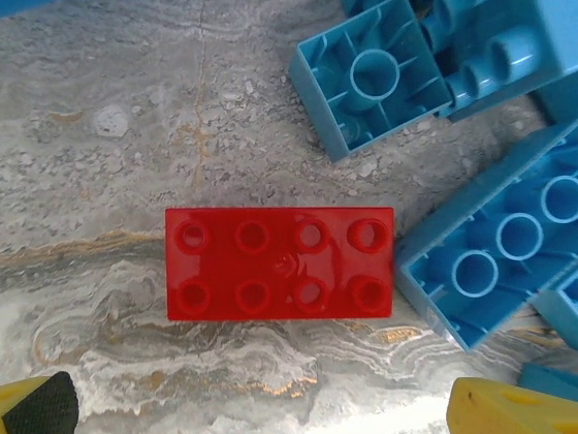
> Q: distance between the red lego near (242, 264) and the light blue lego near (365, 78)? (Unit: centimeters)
roughly 6.3 centimeters
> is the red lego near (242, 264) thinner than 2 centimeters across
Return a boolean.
false
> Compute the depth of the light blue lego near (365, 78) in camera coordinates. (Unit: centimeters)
roughly 11.5 centimeters
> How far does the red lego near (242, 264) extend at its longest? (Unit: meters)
roughly 0.062 meters
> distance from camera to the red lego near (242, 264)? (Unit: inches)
roughly 4.4 inches
